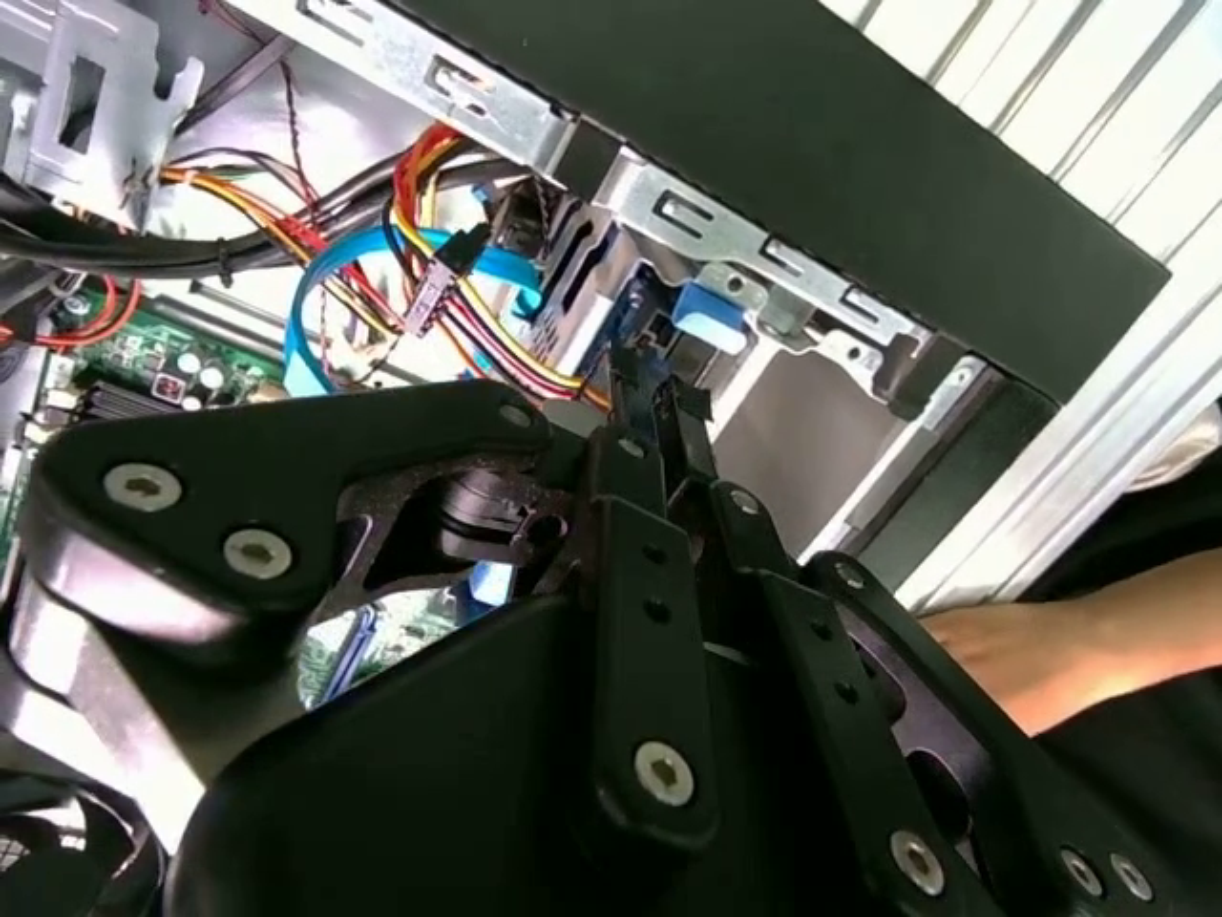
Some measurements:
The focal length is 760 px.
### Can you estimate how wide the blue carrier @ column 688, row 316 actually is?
11mm.

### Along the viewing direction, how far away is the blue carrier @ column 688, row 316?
167mm.

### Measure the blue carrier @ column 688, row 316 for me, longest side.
18mm.

